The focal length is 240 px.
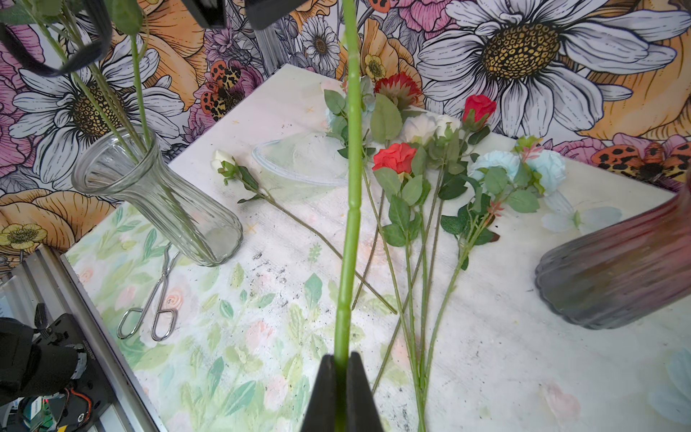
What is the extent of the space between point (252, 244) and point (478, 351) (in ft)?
1.270

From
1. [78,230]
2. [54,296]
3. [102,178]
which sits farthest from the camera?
[78,230]

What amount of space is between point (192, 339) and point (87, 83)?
0.515m

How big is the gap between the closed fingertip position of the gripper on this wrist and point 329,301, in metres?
0.290

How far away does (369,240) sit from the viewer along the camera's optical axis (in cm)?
41.7

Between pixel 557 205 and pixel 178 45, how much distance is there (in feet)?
2.719

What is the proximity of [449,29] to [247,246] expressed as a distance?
0.517m

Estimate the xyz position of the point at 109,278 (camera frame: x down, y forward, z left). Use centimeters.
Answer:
(9.3, 45.7, 43.6)

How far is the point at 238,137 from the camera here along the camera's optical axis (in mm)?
590

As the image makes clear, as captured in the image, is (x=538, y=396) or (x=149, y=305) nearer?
(x=538, y=396)

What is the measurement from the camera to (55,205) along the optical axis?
51.0cm

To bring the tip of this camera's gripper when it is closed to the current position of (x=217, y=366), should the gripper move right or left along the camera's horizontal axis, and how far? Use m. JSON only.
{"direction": "left", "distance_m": 0.180}

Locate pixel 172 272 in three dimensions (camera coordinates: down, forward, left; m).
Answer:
(0.080, 0.442, 0.304)

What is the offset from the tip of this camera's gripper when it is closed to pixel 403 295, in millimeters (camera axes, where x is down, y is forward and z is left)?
(49, 274, -97)

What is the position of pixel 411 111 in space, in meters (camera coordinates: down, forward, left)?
(-0.220, 0.498, -0.150)

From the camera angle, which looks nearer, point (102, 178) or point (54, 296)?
point (102, 178)

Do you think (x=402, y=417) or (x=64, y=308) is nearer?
(x=402, y=417)

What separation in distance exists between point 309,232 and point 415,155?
22.6 cm

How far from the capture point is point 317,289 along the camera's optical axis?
390 mm

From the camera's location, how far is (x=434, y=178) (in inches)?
18.08

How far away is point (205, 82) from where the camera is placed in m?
0.635

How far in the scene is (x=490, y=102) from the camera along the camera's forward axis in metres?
0.465

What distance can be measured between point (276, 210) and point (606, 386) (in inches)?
20.55

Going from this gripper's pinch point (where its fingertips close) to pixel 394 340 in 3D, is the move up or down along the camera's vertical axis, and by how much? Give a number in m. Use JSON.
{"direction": "down", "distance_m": 0.100}

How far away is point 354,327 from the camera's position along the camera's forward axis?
0.356m

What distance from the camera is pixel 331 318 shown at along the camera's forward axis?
14.45 inches

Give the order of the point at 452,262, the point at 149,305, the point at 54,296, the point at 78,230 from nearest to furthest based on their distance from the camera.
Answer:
the point at 452,262, the point at 149,305, the point at 54,296, the point at 78,230
